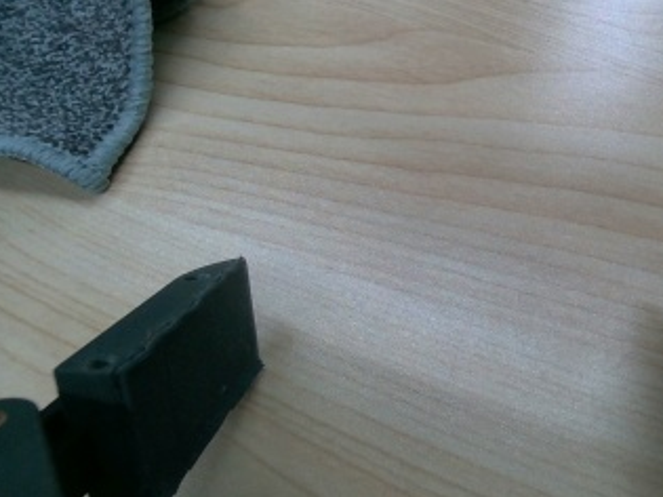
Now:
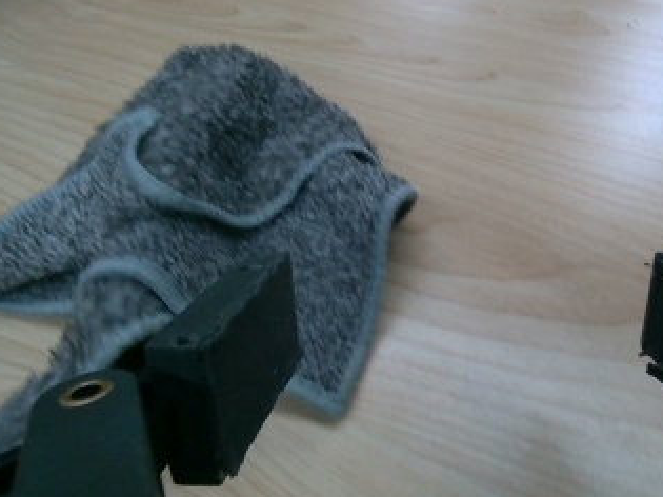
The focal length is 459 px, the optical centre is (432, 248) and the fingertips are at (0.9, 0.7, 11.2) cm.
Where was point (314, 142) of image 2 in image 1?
out of view
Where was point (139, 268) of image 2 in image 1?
out of view
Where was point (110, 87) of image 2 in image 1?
out of view
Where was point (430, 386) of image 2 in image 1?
[225, 155]
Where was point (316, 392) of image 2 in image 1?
[56, 154]
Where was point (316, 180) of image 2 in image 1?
out of view
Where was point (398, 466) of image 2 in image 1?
[167, 235]
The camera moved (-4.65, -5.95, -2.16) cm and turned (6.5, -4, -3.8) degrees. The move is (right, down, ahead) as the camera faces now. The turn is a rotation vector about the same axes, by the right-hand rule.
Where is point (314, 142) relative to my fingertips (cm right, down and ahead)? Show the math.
In image 1: out of view, so can't triangulate
Depth ~ 17.3 cm
Right of the camera = (x - centre x) * depth / focal length = (314 - 432) * 17.3 / 459 = -4.4 cm
Down from the camera = (y - centre y) * depth / focal length = (142 - 248) * 17.3 / 459 = -4.0 cm
Offset = (right, down, depth) - fingertips = (-4.4, -4.0, 17.3) - (0.9, 0.7, 11.2) = (-5.3, -4.7, 6.1) cm
If I closed now, would that point be between the fingertips? no
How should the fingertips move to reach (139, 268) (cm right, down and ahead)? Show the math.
In image 1: out of view, so can't triangulate
Depth ~ 12.3 cm
Right of the camera = (x - centre x) * depth / focal length = (139 - 432) * 12.3 / 459 = -7.9 cm
Down from the camera = (y - centre y) * depth / focal length = (268 - 248) * 12.3 / 459 = 0.5 cm
Offset = (right, down, depth) - fingertips = (-7.9, 0.5, 12.3) - (0.9, 0.7, 11.2) = (-8.8, -0.2, 1.1) cm
If I closed now, would that point be between the fingertips? no
